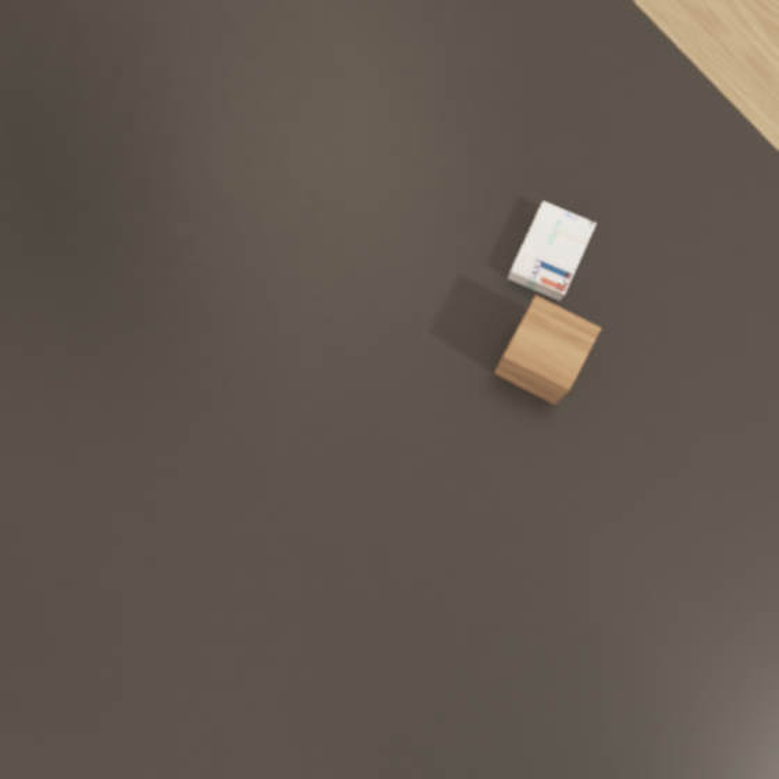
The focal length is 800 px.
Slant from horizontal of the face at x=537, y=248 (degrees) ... 0
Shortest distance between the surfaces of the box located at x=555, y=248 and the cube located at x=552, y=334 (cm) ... 2
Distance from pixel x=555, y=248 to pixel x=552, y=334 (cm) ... 7
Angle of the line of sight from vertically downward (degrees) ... 13
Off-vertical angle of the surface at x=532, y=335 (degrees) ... 90
